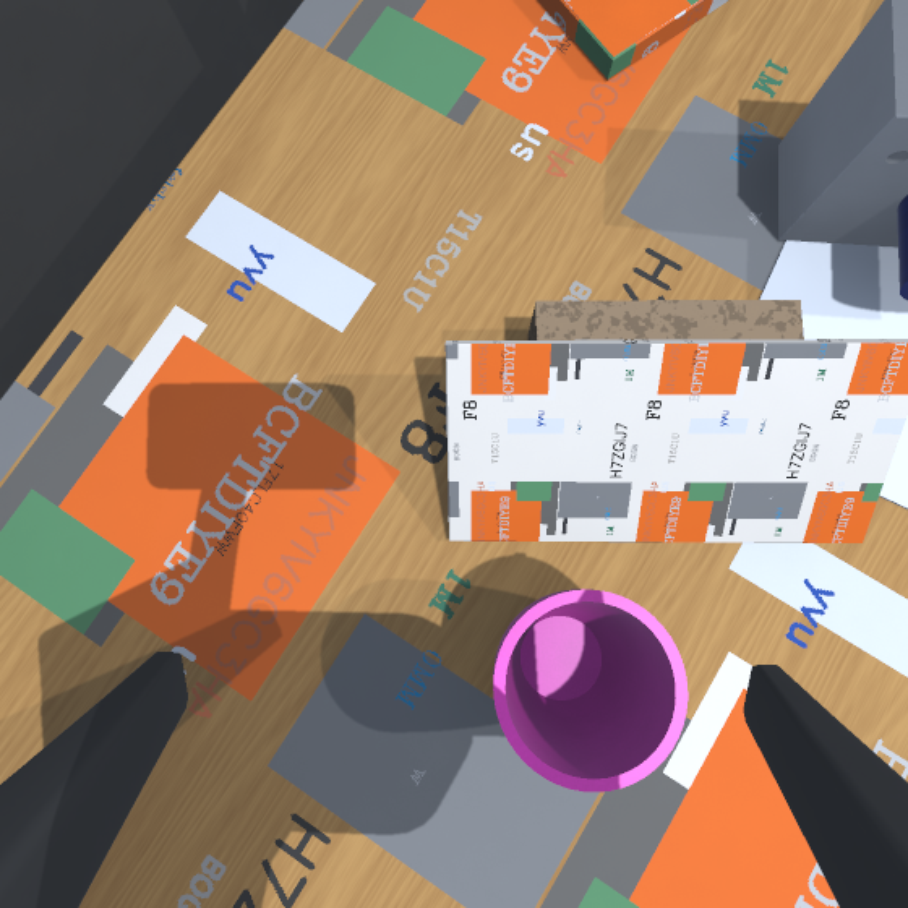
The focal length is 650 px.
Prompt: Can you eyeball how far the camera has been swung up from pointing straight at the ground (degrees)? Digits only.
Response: 10

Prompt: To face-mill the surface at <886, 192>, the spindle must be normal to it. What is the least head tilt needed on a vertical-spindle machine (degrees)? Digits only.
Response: 90

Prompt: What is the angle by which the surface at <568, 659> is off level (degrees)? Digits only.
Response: 0

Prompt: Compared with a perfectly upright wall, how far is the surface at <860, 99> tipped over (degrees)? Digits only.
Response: 0

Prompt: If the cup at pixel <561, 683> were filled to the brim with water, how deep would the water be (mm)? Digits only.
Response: 61

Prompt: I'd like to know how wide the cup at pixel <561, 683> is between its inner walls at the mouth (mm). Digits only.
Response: 47

